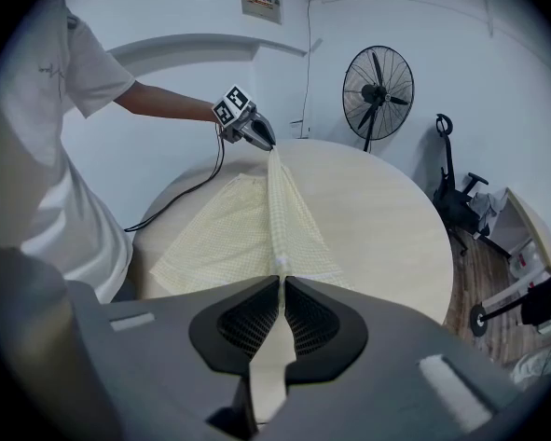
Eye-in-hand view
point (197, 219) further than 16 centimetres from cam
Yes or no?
yes
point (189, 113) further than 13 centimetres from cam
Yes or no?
yes
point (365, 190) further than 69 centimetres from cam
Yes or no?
no
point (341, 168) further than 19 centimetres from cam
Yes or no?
yes
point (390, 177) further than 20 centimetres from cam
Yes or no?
yes
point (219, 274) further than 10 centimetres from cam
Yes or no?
yes
